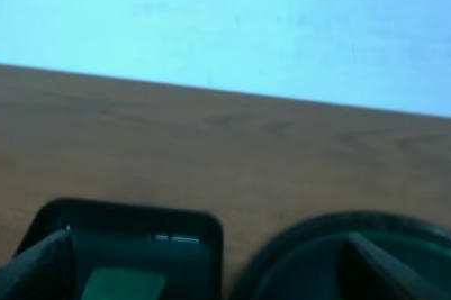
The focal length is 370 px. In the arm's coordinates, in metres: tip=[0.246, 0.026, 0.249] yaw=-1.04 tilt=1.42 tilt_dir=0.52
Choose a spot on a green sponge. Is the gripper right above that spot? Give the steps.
Green sponge: at (120, 297)
Going straight down, the gripper lands: below the picture
Error right in the picture ≈ -0.054 m
Error up in the picture ≈ 0.108 m
Picture right, in the arm's axes = (cos(yaw), sin(yaw)) = (cos(-1.04), sin(-1.04)) = (0.506, -0.862)
Picture up, in the arm's axes = (-sin(yaw), cos(yaw)) = (0.862, 0.506)
Move = error right × picture right + error up × picture up = -0.054 × (0.506, -0.862) + 0.108 × (0.862, 0.506) = (0.066, 0.101) m
New position = tip + move = (0.246, 0.026) + (0.066, 0.101) = (0.312, 0.127) m
Distance to move = √(0.066² + 0.101²) = 0.121 m
Lined up (within 0.02 m)? 0.121 ≥ 0.02, so no
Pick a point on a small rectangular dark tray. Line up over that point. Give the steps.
Small rectangular dark tray: at (181, 223)
Going straight down, the gripper lands: below the picture
Error right in the picture ≈ -0.007 m
Error up in the picture ≈ 0.195 m
Picture right, in the arm's axes = (cos(yaw), sin(yaw)) = (cos(-1.04), sin(-1.04)) = (0.506, -0.862)
Picture up, in the arm's axes = (-sin(yaw), cos(yaw)) = (0.862, 0.506)
Move = error right × picture right + error up × picture up = -0.007 × (0.506, -0.862) + 0.195 × (0.862, 0.506) = (0.165, 0.105) m
New position = tip + move = (0.246, 0.026) + (0.165, 0.105) = (0.411, 0.131) m
Distance to move = √(0.165² + 0.105²) = 0.196 m
Lined up before moving (within 0.02 m)? 0.196 ≥ 0.02, so no
